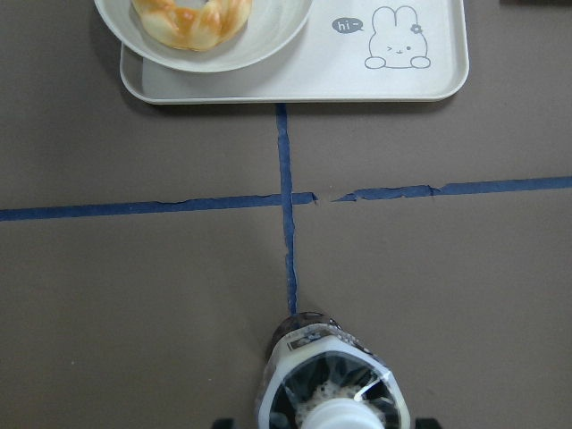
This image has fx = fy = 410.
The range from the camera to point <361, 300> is 346 mm.
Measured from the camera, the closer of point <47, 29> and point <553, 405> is point <553, 405>.
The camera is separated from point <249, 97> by 362 mm.
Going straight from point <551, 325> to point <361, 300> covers 159 mm.
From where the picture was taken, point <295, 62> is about 379 mm away.
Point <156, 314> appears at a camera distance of 344 mm.
